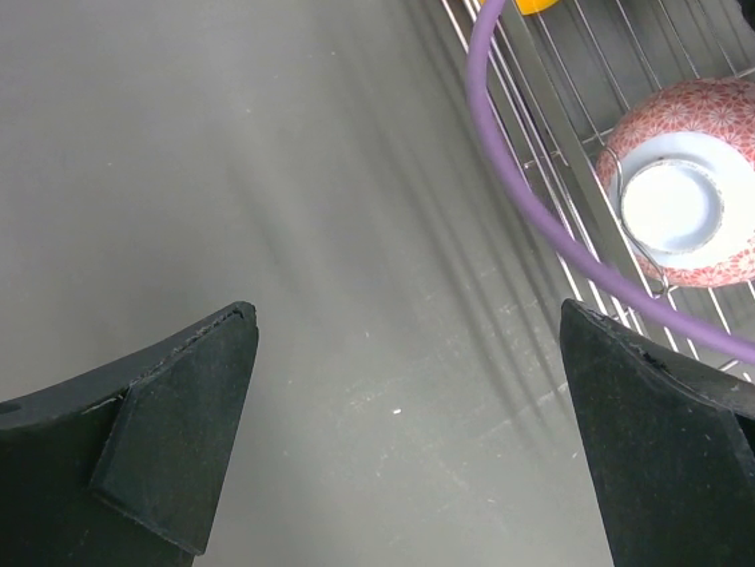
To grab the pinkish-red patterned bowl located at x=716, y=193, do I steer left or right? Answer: right
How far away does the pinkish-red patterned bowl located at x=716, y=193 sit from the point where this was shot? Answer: about 0.237 metres
